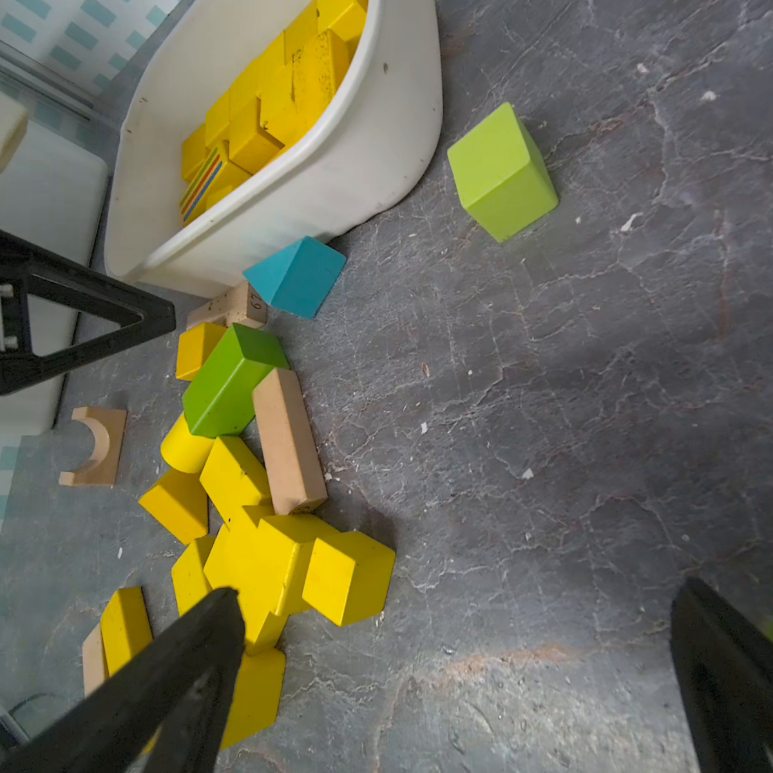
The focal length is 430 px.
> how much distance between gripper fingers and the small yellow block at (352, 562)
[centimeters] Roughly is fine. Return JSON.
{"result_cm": 9}
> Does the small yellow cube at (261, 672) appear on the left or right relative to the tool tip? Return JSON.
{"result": "left"}
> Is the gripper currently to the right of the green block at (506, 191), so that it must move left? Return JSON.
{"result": false}
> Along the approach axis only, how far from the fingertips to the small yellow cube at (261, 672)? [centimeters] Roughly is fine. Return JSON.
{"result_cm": 6}
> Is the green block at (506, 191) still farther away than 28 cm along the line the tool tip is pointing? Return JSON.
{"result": false}
